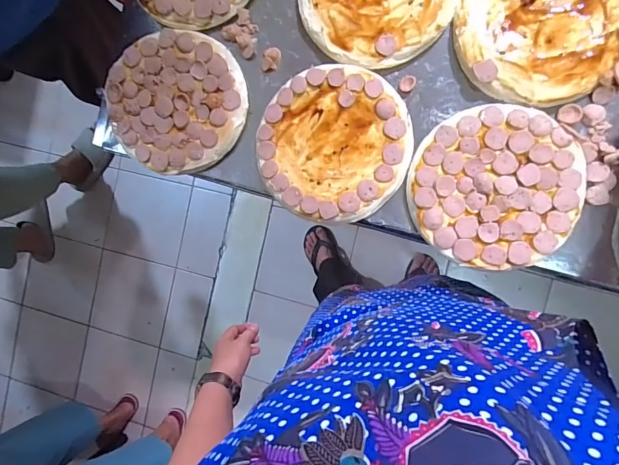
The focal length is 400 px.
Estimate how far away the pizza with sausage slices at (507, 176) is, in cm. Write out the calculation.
Opposite edges: (405, 187), (586, 187)
Physical span ~ 22.0 cm
Span in the image = 586 - 405 = 181 px
Depth = focal length * physical span / span in the image = 400 * 22.0 / 181 = 48.6 cm
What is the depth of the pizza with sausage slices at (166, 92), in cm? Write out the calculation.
Opposite edges: (175, 29), (175, 174)
Physical span ~ 20.5 cm
Span in the image = 174 - 29 = 145 px
Depth = focal length * physical span / span in the image = 400 * 20.5 / 145 = 56.6 cm
